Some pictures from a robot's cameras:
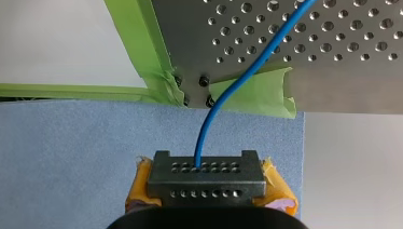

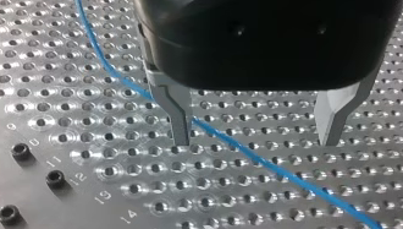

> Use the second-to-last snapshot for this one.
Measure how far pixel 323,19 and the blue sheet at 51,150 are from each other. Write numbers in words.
sixteen inches
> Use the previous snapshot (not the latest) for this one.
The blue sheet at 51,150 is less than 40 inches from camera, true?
yes
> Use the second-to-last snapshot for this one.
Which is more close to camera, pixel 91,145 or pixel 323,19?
pixel 323,19
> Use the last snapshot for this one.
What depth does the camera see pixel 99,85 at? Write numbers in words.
eleven inches
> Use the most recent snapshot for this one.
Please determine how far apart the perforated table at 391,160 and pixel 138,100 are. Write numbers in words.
eight inches
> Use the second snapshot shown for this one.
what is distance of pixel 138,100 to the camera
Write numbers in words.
eleven inches
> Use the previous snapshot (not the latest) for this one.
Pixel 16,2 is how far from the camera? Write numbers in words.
thirteen inches
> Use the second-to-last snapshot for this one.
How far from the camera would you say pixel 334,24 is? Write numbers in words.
ten inches
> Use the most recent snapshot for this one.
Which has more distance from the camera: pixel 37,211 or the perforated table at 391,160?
the perforated table at 391,160
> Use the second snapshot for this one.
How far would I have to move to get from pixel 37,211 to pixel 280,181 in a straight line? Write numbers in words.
six inches
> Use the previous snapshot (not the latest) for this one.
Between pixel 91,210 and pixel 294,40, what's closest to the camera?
pixel 294,40
